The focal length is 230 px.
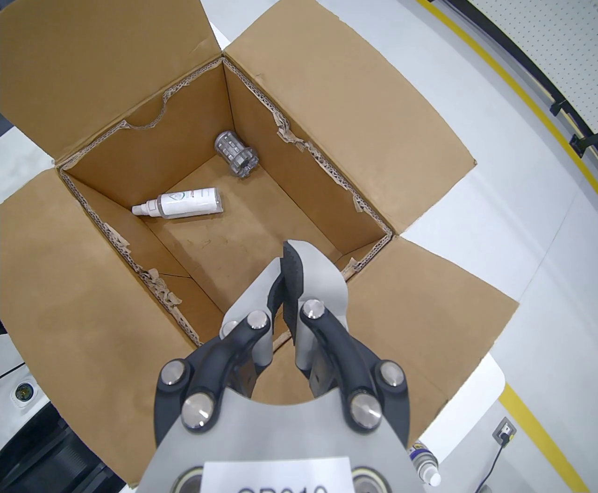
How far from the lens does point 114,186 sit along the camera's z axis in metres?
0.301

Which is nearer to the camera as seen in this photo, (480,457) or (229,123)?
(229,123)

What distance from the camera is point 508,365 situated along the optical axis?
1025mm

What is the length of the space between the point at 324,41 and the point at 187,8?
0.503 feet

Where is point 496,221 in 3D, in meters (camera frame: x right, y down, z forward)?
(1.095, -0.117, 1.143)

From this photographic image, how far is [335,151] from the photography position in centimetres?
24.8

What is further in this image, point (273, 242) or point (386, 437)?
point (273, 242)

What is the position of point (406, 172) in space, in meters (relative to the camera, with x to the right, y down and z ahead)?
(0.126, -0.078, 0.243)

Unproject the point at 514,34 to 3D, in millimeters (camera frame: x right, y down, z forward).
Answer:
(1459, -1373, 1232)

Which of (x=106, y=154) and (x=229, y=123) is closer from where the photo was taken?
(x=106, y=154)

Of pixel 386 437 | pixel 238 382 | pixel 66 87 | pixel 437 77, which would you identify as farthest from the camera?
pixel 437 77

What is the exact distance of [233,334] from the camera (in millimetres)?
82

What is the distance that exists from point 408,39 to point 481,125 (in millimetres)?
733

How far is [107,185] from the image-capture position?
292 millimetres

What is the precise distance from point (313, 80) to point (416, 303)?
10.41 inches

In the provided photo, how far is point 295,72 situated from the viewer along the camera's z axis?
10.00 inches

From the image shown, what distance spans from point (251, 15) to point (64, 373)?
1788 mm

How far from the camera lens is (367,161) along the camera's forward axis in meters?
0.245

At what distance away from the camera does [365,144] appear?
245 millimetres

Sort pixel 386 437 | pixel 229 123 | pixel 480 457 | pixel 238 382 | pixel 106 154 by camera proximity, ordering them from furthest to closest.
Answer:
pixel 480 457 > pixel 229 123 > pixel 106 154 > pixel 238 382 > pixel 386 437

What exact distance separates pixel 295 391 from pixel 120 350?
0.159 metres

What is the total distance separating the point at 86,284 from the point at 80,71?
0.636 feet

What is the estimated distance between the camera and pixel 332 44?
0.252 metres
